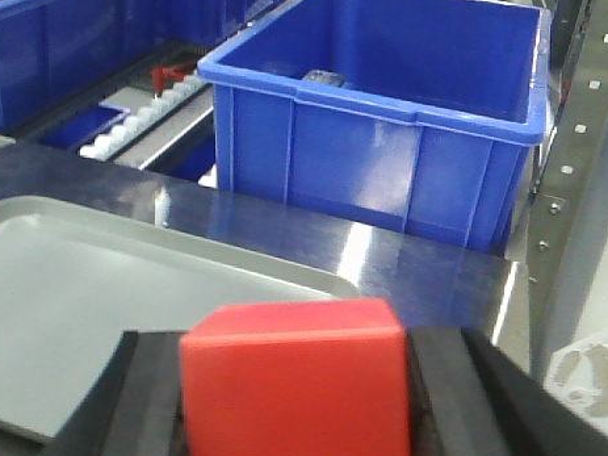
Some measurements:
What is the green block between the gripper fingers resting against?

The block between the gripper fingers is red, not green.

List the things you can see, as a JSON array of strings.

["red block", "dark gripper fingers", "shallow grey tray", "blue bins", "rail with white rollers", "metal frame", "white object at the right edge"]

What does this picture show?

A red block is at the front between dark gripper fingers, with a shallow grey tray on a dark surface and blue bins behind it.

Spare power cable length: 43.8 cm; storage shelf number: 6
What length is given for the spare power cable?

The spare power cable's length is given as 43.8 cm.

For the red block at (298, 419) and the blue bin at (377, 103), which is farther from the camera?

The blue bin

